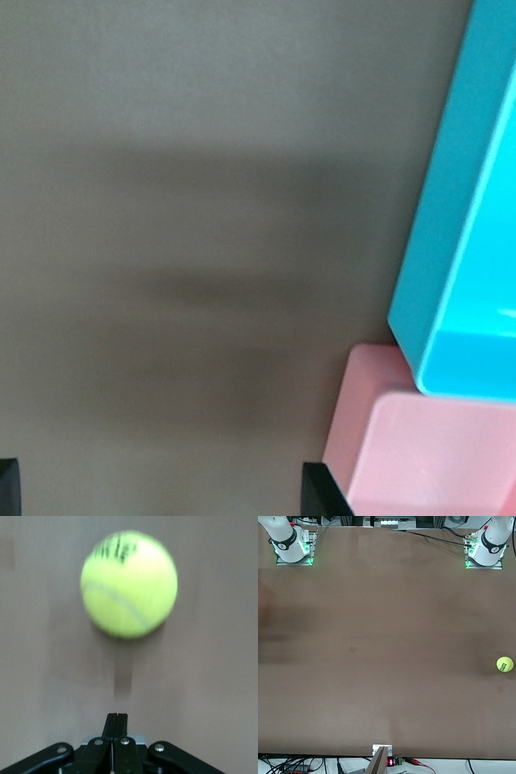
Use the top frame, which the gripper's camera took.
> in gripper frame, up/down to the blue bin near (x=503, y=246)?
up: 7.5 cm
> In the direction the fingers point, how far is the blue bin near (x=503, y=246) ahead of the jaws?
about 26.9 cm
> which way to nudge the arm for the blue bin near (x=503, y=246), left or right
right
